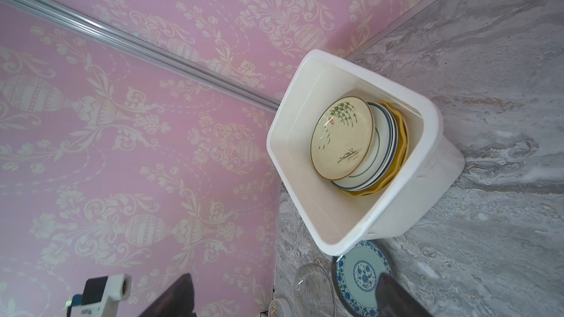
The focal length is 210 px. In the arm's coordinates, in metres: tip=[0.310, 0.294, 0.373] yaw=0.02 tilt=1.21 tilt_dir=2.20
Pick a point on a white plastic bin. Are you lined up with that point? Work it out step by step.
White plastic bin: at (342, 220)
Going straight down, the gripper lands at: (506, 269)
Gap right in the picture ≈ -0.170 m
Gap up in the picture ≈ 0.075 m
Picture right, in the arm's axes = (cos(yaw), sin(yaw)) = (cos(0.02), sin(0.02)) = (1.000, 0.020)
Picture up, in the arm's axes = (-sin(yaw), cos(yaw)) = (-0.020, 1.000)
Move = gap right × picture right + gap up × picture up = -0.170 × (1.000, 0.020) + 0.075 × (-0.020, 1.000) = (-0.172, 0.072) m
Goal = tip + move = (0.310, 0.294) + (-0.172, 0.072) = (0.138, 0.366) m
Length of the move = √((-0.172)² + 0.072²) = 0.186 m
Lined up (within 0.02 m)? 0.186 ≥ 0.02, so no
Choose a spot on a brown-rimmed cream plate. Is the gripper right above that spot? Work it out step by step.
Brown-rimmed cream plate: at (342, 134)
Going straight down, the gripper lands at: (506, 269)
Gap right in the picture ≈ -0.182 m
Gap up in the picture ≈ 0.265 m
Picture right, in the arm's axes = (cos(yaw), sin(yaw)) = (cos(0.02), sin(0.02)) = (1.000, 0.020)
Picture up, in the arm's axes = (-sin(yaw), cos(yaw)) = (-0.020, 1.000)
Move = gap right × picture right + gap up × picture up = -0.182 × (1.000, 0.020) + 0.265 × (-0.020, 1.000) = (-0.187, 0.261) m
Goal = tip + move = (0.310, 0.294) + (-0.187, 0.261) = (0.123, 0.555) m
Length of the move = √((-0.187)² + 0.261²) = 0.321 m
Lined up (within 0.02 m)? 0.321 ≥ 0.02, so no
